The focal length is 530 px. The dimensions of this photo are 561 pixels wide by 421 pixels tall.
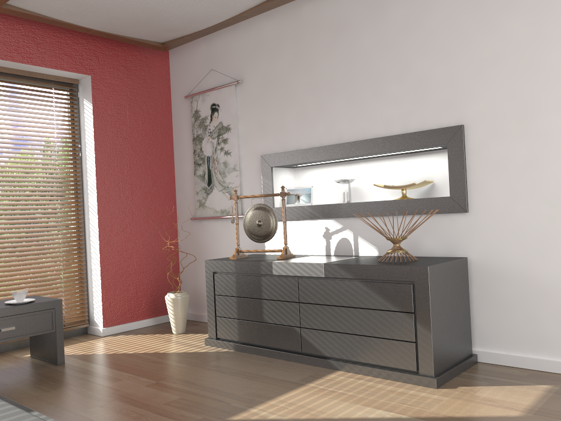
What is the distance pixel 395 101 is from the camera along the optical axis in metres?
3.41

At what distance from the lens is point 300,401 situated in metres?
2.57

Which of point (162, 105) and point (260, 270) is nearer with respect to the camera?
point (260, 270)

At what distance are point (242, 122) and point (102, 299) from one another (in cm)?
182

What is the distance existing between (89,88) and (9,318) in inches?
78.0

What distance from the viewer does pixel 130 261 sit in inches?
177

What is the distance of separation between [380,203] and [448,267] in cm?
74

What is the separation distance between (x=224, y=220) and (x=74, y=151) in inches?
53.1

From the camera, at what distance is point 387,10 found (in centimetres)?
343

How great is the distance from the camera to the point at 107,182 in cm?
436

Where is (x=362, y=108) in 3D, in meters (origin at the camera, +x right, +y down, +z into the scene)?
(0.54, -0.68, 3.57)

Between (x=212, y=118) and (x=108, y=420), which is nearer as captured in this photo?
(x=108, y=420)

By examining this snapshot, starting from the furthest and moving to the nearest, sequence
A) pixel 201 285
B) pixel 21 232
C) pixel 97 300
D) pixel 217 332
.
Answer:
1. pixel 201 285
2. pixel 97 300
3. pixel 21 232
4. pixel 217 332

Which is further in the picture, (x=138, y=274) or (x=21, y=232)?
(x=138, y=274)

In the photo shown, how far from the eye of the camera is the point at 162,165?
4.78m

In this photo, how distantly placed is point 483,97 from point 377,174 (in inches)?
37.5

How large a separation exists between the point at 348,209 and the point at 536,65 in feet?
4.64

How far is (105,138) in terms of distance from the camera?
4360 mm

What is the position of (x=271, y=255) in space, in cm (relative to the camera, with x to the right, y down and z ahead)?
(-7, 33, 398)

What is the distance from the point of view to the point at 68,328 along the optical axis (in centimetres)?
422

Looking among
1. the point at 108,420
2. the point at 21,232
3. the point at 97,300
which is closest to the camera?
the point at 108,420

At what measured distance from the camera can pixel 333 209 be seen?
3.72 metres

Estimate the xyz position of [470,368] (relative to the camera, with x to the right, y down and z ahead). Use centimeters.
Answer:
(105, 87, 296)
